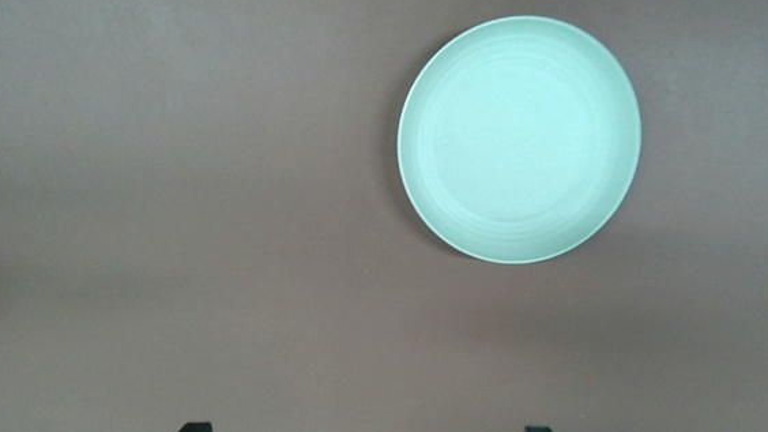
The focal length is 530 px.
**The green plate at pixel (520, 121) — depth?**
About 50.2 cm.

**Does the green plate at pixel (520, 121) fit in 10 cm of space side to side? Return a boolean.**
False

